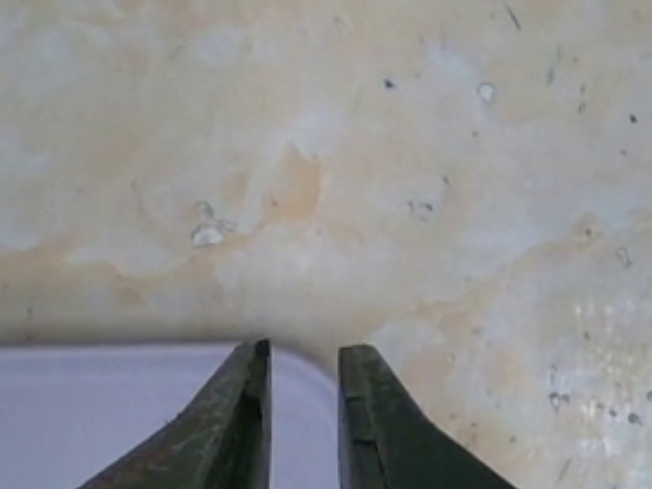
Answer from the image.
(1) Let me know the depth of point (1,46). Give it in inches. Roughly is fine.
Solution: 10 in
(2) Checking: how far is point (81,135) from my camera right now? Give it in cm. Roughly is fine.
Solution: 25 cm
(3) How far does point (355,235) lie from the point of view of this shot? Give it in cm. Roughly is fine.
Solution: 25 cm
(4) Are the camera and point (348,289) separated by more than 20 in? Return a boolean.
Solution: False
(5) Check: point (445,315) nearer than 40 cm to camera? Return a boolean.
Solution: True
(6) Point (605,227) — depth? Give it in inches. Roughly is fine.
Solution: 10 in
